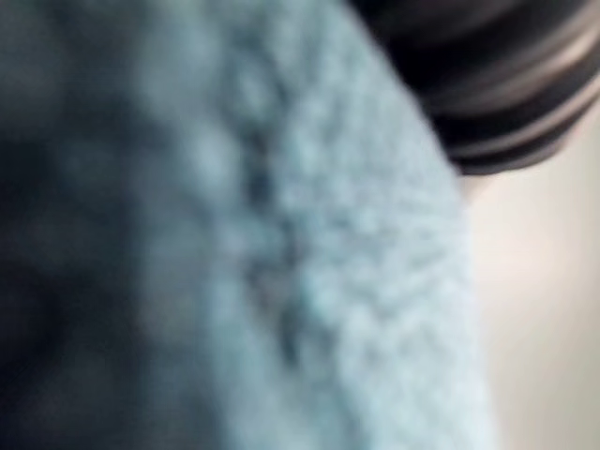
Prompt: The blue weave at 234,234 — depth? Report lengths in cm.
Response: 7.0 centimetres

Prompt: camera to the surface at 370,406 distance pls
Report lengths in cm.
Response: 7.4 centimetres

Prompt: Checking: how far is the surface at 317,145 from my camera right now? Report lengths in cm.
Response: 6.1 centimetres

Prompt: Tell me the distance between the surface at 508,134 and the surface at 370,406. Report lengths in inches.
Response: 3.8 inches

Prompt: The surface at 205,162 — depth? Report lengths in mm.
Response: 67 millimetres

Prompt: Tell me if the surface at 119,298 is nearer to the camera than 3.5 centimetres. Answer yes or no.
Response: no

